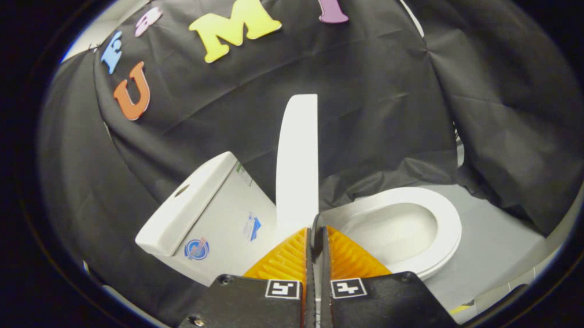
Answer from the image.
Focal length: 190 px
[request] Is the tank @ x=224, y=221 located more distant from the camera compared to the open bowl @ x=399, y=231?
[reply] Nope.
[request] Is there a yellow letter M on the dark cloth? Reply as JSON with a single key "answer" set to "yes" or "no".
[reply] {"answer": "yes"}
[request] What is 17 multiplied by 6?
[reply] 17 multiplied by 6 is 102.
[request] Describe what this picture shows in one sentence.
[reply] A gripper with orange fingers reaches toward a white toilet with a raised lid, in front of black cloth decorated with colourful letters.
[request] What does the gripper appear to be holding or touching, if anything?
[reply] Apparently an upright white panel
